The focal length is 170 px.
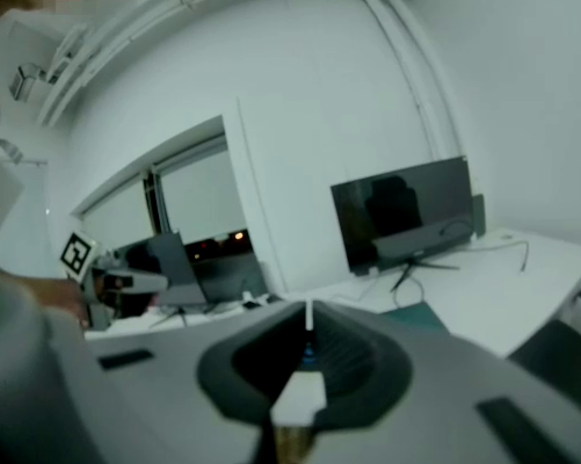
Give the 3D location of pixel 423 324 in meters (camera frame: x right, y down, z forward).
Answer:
(0.329, 0.242, 0.347)

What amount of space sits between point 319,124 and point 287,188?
379 millimetres

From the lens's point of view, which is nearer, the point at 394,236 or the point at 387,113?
the point at 394,236

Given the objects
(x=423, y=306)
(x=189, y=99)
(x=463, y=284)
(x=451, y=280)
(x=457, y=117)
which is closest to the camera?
(x=423, y=306)

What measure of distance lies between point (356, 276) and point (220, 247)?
86.8 cm

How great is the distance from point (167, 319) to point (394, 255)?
122.4 centimetres

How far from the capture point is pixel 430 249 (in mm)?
616

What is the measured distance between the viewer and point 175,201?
1.177 metres

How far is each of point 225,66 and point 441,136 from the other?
52.59 inches

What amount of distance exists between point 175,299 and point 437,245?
1.243 meters

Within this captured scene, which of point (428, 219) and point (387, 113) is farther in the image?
point (387, 113)

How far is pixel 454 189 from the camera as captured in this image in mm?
534

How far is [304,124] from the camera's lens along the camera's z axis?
0.813 meters

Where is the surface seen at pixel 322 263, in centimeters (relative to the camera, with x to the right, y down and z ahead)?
(17.2, 17.2, 92.1)

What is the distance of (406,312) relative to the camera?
41.2 cm

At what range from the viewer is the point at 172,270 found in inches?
28.85

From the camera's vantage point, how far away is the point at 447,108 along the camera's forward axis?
2.112 feet

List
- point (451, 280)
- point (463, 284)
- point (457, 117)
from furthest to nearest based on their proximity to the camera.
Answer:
point (457, 117)
point (451, 280)
point (463, 284)

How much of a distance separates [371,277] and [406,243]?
9.73 inches

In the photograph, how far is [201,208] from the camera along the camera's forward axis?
1.150 m

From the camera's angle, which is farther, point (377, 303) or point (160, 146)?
point (160, 146)

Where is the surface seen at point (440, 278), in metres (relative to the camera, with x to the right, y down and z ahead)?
(0.599, 0.204, 0.560)

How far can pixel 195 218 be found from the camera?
3.841ft
